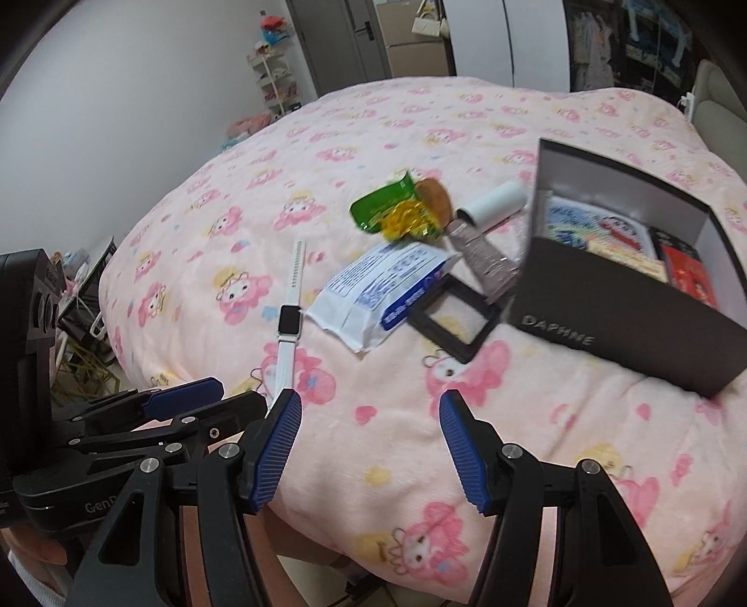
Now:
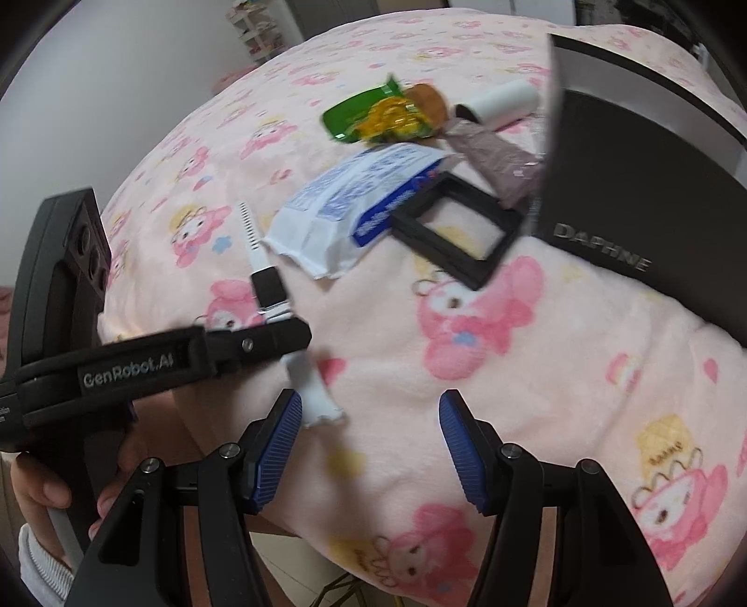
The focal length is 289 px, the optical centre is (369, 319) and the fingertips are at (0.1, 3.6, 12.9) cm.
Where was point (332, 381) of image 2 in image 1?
[366, 422]
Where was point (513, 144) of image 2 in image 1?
[500, 251]
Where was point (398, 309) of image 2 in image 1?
[412, 375]
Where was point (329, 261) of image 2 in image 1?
[364, 339]
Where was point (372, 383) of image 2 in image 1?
[395, 425]
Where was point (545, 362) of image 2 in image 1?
[508, 411]
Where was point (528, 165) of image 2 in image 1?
[508, 271]
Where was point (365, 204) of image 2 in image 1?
[391, 299]
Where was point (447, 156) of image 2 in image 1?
[449, 258]
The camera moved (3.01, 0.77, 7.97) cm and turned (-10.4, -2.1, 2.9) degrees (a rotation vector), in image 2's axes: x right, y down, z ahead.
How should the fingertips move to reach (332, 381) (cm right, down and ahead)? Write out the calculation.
Same point in image 1: (366, 422)
Lens distortion: small
With the camera's turn undone = (366, 422) rotated by (10.4, 2.1, -2.9) degrees = (380, 366)
Shift in x = 380 - 332 = 48 px
Pixels from centre = 380 - 369 = 11 px
Depth = (focal length * move right - pixels from centre * move ahead) / shift = (289 * 3.01 - 11 * 7.97) / 48 = (869.89 - 87.67) / 48 = 782.22 / 48 = 16.3 cm
Right of the camera = (x - centre x) * depth / focal length = (332 - 369) * 16.3 / 289 = -2.1 cm
Down from the camera = (y - centre y) * depth / focal length = (381 - 319) * 16.3 / 289 = 3.5 cm
Offset = (right, down, depth) - fingertips = (-2.1, 3.5, 16.3) - (0.1, 3.6, 12.9) = (-2.2, -0.1, 3.4) cm
Between the fingers? no
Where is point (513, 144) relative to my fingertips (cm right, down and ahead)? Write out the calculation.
Same point in image 1: (500, 251)
Lens distortion: too large to triangulate
Estimated depth ≈ 16.7 cm
Right of the camera ≈ 10.8 cm
Down from the camera ≈ -13.1 cm
Offset = (right, down, depth) - fingertips = (10.8, -13.1, 16.7) - (0.1, 3.6, 12.9) = (10.7, -16.7, 3.8) cm
Between the fingers? no
